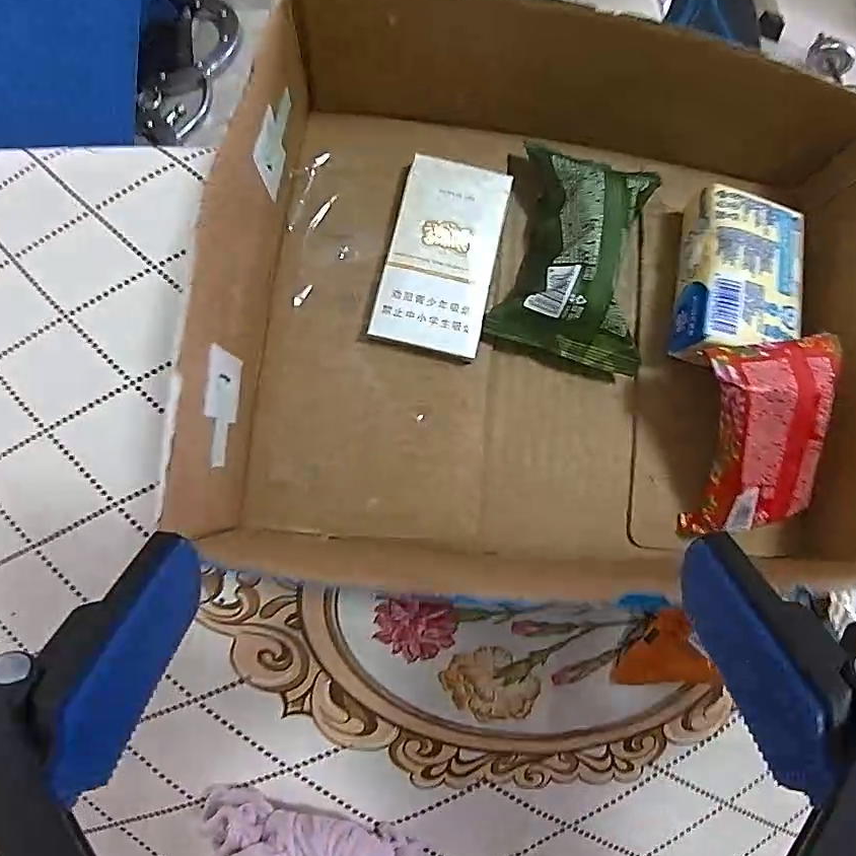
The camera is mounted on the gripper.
(1) Treating the picture as a map oriented with south at the top, which is further south: the orange packet at pixel column 657, row 658 or the green packet at pixel column 571, row 268?
Solution: the green packet
(2) Moving from the orange packet at pixel column 657, row 658 to the white pack at pixel column 441, row 263, does the horizontal pixel coordinate increase?
Solution: no
(3) If you spun the picture half a turn, which of the red packet at pixel column 769, row 440 or the white pack at pixel column 441, row 263 would sit higher in the frame?
Solution: the red packet
(4) If I stand where the camera is, which way do I move my hand to go from the yellow-blue tissue pack at pixel column 738, row 268 to the green packet at pixel column 571, row 268, left or right?
Solution: left
(5) If this photo were flipped top-to-bottom, on which side would the yellow-blue tissue pack at pixel column 738, row 268 appear, left or right?
Solution: right
(6) Sweeping your eyes left to right across the picture, which one do you see second, the white pack at pixel column 441, row 263 or the orange packet at pixel column 657, row 658?
Solution: the orange packet
